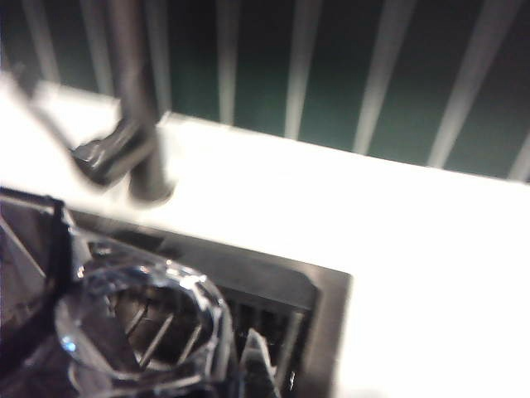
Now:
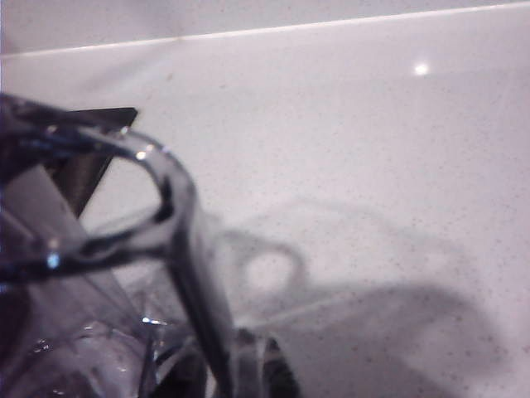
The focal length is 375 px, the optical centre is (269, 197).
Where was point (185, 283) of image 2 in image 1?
out of view
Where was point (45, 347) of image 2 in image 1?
out of view
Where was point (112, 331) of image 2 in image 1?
out of view
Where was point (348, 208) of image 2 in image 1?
out of view
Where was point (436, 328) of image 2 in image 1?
out of view
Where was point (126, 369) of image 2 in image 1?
out of view
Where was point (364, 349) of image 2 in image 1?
out of view
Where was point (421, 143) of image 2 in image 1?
out of view
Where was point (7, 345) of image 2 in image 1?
out of view
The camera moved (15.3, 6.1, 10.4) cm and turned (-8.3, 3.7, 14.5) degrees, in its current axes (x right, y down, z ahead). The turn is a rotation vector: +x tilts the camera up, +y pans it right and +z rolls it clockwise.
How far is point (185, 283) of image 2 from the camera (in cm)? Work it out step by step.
Match in image 1: out of view, so can't triangulate
Estimated depth ~ 15.1 cm
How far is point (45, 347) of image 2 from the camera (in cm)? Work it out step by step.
Match in image 1: out of view, so can't triangulate
Estimated depth ~ 13.8 cm
